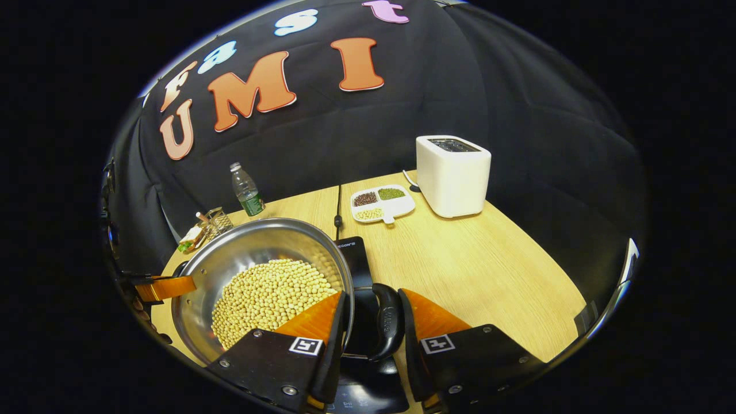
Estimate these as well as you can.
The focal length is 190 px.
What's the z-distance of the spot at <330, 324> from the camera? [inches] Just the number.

3.4

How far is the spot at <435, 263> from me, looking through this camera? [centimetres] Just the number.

29.8

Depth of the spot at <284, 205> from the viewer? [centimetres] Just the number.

59.2

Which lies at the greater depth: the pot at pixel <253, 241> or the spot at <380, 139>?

spot at <380, 139>

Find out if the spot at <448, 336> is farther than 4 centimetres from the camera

yes

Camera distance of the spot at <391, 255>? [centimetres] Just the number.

33.2

